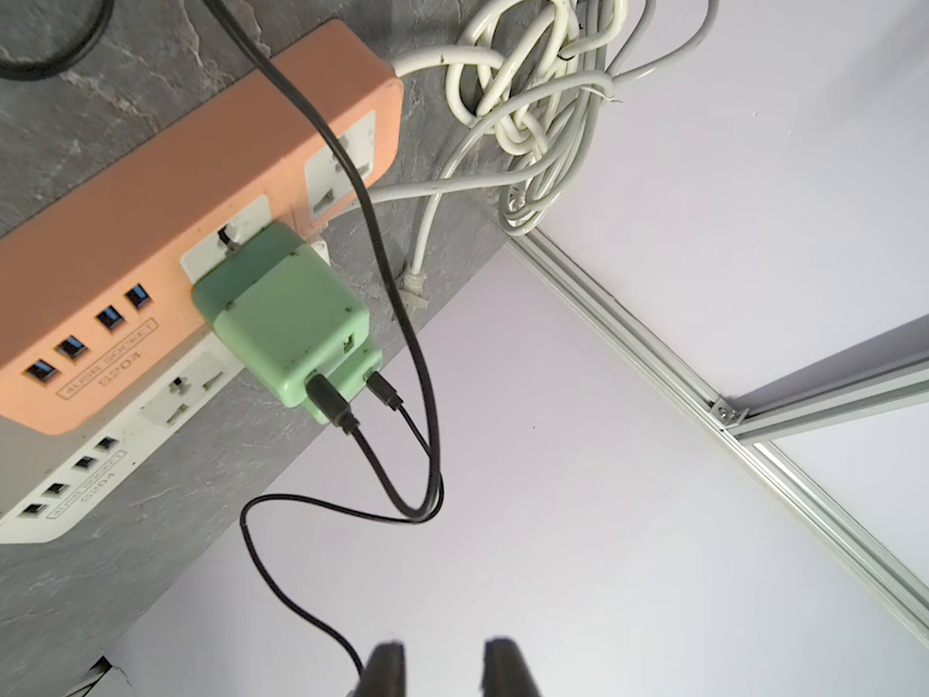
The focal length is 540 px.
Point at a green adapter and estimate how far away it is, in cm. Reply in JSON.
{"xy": [278, 308], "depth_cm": 17.7}
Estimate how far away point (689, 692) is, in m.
0.67
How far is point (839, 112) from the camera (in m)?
0.41
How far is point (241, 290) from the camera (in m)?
0.18
